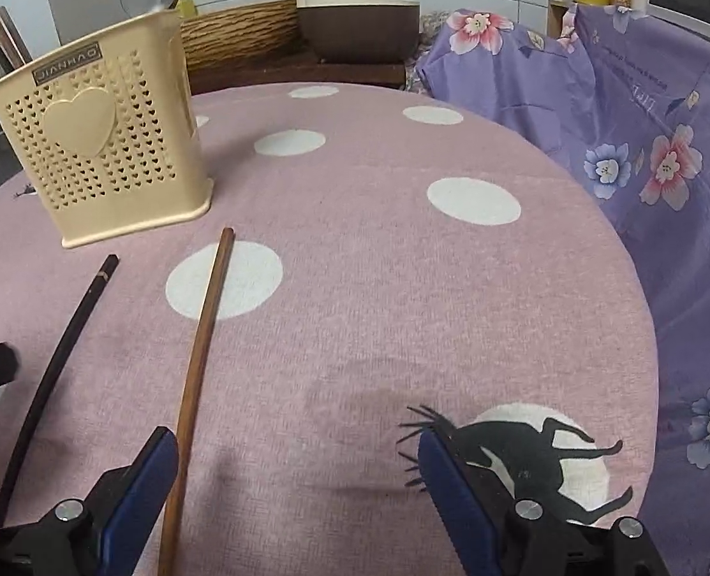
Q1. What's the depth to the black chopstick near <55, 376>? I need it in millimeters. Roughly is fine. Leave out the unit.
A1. 164

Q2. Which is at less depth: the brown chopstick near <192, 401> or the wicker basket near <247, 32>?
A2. brown chopstick

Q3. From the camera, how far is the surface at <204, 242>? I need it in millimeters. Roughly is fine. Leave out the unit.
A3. 247

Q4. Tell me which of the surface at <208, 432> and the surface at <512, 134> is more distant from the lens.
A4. surface at <512, 134>

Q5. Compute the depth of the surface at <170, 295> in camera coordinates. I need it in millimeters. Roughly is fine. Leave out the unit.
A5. 209

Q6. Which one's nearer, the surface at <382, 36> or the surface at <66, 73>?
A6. surface at <66, 73>

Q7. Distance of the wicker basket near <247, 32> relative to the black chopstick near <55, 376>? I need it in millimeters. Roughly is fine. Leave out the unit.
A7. 778

